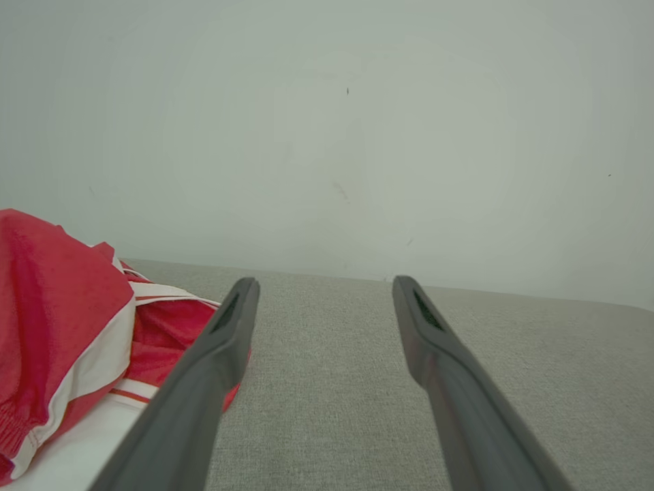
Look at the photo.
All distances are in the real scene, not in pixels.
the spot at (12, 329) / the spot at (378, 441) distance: 8.9 inches
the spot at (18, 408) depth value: 6.0 inches
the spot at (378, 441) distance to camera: 8.7 inches
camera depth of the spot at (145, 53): 19.4 inches
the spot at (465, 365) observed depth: 2.8 inches
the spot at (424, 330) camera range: 3.2 inches
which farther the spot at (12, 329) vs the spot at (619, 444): the spot at (619, 444)
